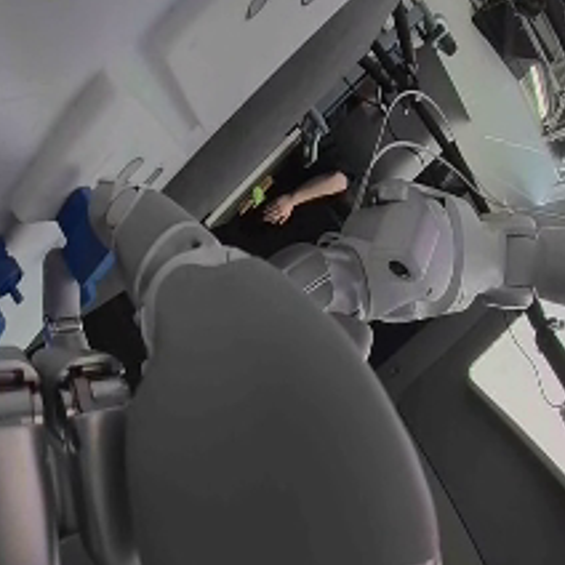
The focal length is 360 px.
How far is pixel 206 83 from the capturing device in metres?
0.155

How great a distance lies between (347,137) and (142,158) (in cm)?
171.0

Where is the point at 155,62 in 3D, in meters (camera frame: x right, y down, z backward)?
(-0.042, -0.065, -0.116)

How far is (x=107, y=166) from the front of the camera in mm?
130

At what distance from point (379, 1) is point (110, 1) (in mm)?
408

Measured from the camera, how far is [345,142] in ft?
5.765

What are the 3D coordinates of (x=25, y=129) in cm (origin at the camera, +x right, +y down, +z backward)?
(-6.9, -3.7, -7.9)

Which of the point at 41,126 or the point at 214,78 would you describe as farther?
the point at 214,78

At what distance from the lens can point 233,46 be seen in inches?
5.69

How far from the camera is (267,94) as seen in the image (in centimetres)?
33.2

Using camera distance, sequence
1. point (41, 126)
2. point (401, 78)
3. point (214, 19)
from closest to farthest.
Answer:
point (41, 126), point (214, 19), point (401, 78)

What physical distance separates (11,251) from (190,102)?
0.098m

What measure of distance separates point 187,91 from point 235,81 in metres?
0.053

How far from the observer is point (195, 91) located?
5.92 inches

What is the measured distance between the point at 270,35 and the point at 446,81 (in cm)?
157.9

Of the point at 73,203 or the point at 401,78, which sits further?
the point at 401,78

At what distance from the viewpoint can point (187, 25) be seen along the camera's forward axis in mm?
104

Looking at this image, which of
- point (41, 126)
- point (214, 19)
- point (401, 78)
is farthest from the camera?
point (401, 78)

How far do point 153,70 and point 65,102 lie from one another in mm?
40

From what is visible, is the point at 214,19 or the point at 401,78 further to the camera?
the point at 401,78

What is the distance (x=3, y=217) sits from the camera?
100 millimetres

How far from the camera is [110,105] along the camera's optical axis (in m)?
0.101

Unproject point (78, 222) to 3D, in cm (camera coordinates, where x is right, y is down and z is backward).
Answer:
(-7.4, -1.9, -11.8)
